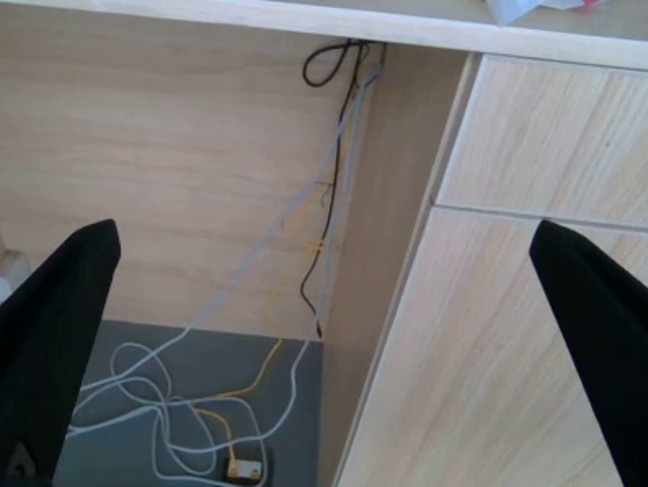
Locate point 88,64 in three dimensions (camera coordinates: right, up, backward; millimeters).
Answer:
(-384, 291, -852)

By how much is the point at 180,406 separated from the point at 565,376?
0.809 meters

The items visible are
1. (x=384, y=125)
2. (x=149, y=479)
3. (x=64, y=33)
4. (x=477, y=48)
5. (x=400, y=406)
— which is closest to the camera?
(x=477, y=48)

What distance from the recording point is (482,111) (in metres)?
0.390

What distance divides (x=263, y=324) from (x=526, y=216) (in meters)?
0.897

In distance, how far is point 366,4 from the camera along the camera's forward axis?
35.4 cm

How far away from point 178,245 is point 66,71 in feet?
1.305

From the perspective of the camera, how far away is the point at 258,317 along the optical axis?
49.11 inches

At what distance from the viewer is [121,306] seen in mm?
1240

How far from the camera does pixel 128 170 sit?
3.241 ft

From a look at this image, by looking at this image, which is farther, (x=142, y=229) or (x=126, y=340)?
(x=126, y=340)

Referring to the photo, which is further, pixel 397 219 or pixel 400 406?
pixel 400 406

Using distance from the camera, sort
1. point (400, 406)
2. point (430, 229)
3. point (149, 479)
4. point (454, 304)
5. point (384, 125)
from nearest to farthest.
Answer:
point (430, 229) → point (454, 304) → point (400, 406) → point (384, 125) → point (149, 479)

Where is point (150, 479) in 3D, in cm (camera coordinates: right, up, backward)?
(-34.5, -46.8, -103.0)

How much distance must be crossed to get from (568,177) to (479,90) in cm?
10.8

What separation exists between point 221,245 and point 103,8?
781 millimetres

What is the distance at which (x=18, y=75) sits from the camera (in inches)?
34.11

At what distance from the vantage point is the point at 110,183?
39.72 inches

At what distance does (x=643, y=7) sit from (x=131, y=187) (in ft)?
2.799

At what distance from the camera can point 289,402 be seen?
1.154m

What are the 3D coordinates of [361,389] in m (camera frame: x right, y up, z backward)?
(0.043, -0.175, -0.643)

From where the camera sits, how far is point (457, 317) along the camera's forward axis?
53.3cm

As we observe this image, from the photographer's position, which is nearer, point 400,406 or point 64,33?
point 400,406
